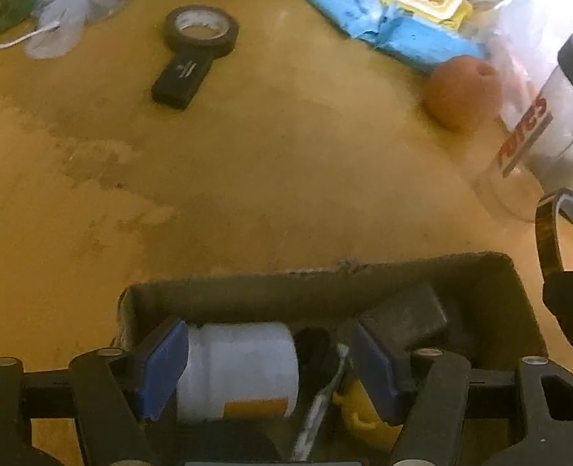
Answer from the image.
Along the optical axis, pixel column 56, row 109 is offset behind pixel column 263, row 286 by 0.109 m.
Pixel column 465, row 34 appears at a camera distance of 0.526 m.
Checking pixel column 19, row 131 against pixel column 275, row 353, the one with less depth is pixel column 275, row 353.
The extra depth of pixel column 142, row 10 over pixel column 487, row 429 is 0.171 m.
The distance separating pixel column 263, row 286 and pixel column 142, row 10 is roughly 0.357 m.
